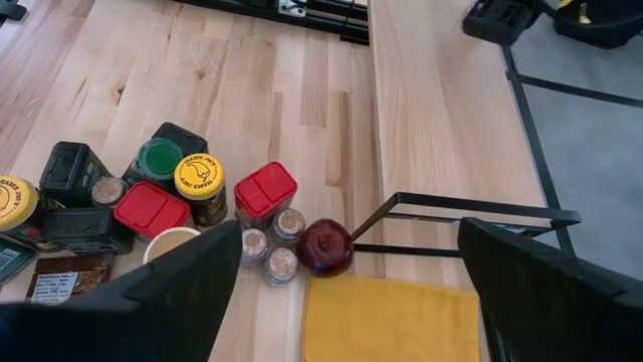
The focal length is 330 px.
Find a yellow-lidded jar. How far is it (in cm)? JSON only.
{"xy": [199, 175], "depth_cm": 33.3}
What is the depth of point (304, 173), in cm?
48.2
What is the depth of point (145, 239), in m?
0.377
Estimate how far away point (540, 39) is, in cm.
217.0
